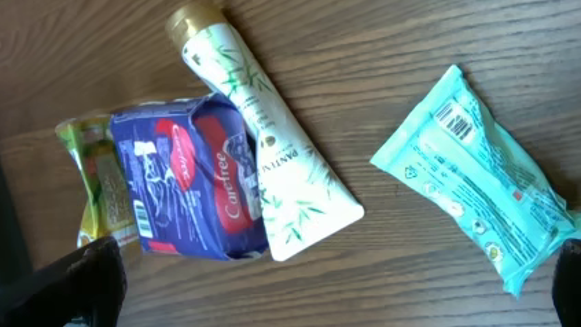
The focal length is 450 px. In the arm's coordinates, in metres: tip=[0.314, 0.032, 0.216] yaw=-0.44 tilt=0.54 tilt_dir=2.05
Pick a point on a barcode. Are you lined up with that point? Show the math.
Barcode: at (453, 122)
Going straight down, the gripper lands at: (479, 124)
Error right in the picture ≈ -0.015 m
Error up in the picture ≈ -0.001 m
Picture right, in the arm's axes = (cos(yaw), sin(yaw)) = (cos(-0.44), sin(-0.44)) = (0.905, -0.426)
Picture up, in the arm's axes = (-sin(yaw), cos(yaw)) = (0.426, 0.905)
Move = error right × picture right + error up × picture up = -0.015 × (0.905, -0.426) + (-0.001) × (0.426, 0.905) = (-0.014, 0.005) m
Target = tip + move = (0.314, 0.032) + (-0.014, 0.005) = (0.300, 0.037) m
Length of the move = √((-0.014)² + 0.005²) = 0.015 m
Lined up (within 0.02 m)? 0.015 < 0.02, so yes
